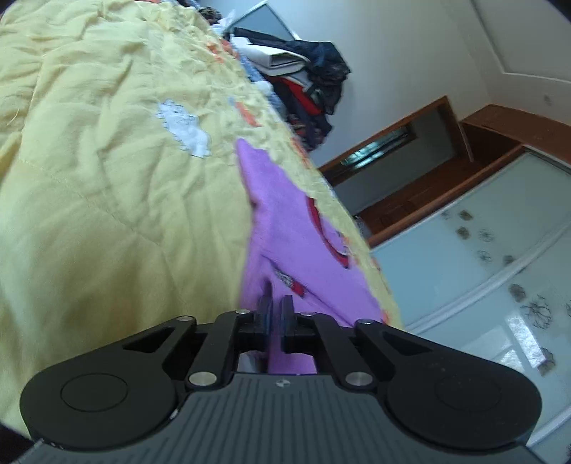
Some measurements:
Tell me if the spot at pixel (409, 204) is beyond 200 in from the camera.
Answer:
Nope.
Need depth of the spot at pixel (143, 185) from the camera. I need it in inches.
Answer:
Approximately 5.2 in.
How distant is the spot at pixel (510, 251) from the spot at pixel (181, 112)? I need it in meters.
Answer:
Approximately 1.506 m.
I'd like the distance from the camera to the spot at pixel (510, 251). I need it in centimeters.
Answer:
Approximately 100.1 cm.
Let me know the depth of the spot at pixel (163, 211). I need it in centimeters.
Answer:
Approximately 14.1 cm.
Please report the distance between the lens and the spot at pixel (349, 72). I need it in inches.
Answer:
Approximately 80.4 in.
